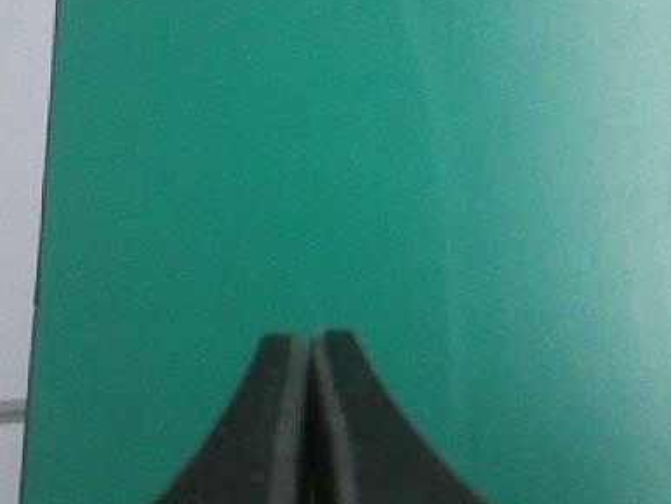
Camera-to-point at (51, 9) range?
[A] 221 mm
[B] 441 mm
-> [B] 441 mm
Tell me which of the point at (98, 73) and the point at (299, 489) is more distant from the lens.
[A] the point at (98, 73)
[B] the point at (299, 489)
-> [A] the point at (98, 73)
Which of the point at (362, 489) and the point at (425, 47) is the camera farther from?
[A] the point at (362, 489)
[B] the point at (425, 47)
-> [B] the point at (425, 47)
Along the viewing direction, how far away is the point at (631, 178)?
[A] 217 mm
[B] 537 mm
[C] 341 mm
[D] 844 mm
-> [C] 341 mm
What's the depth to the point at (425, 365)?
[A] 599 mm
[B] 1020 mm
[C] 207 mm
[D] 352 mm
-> [D] 352 mm
